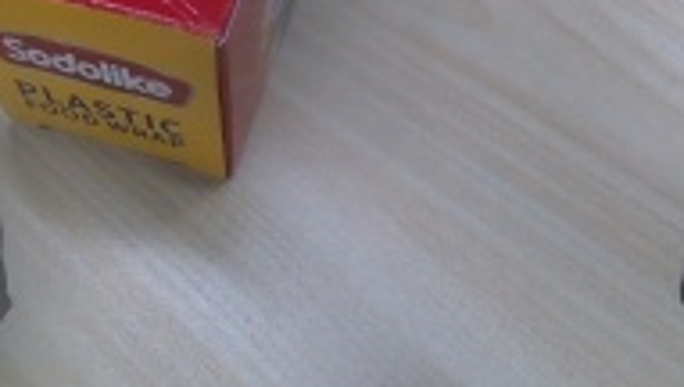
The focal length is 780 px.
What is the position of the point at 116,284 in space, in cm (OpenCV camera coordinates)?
(-4.6, 1.8, 15.7)

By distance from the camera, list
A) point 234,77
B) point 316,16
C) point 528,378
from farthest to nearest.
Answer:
1. point 316,16
2. point 528,378
3. point 234,77

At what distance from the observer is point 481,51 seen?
19.2cm

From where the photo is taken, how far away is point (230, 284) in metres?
0.160

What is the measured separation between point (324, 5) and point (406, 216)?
0.059 meters

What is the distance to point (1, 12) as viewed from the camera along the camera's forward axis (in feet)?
0.423

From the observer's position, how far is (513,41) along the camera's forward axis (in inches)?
7.64

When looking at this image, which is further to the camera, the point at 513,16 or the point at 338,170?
the point at 513,16

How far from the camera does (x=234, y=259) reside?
0.162 m

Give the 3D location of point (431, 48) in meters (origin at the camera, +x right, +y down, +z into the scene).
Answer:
(0.022, -0.036, 0.191)

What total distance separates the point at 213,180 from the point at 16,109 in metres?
0.045

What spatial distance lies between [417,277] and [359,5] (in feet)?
0.233

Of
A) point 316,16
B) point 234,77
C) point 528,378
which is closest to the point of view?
point 234,77

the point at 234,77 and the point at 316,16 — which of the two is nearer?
the point at 234,77

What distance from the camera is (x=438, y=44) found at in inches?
7.53

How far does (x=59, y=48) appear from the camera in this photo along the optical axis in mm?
135

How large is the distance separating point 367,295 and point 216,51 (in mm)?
63

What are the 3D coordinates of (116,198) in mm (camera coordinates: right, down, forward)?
(-49, 1, 165)

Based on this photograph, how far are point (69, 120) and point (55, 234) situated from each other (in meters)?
0.024

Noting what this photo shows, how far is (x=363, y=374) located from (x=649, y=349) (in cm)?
5.9

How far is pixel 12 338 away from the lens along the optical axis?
15.0cm

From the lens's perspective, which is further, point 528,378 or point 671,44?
point 671,44

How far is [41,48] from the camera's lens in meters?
0.136
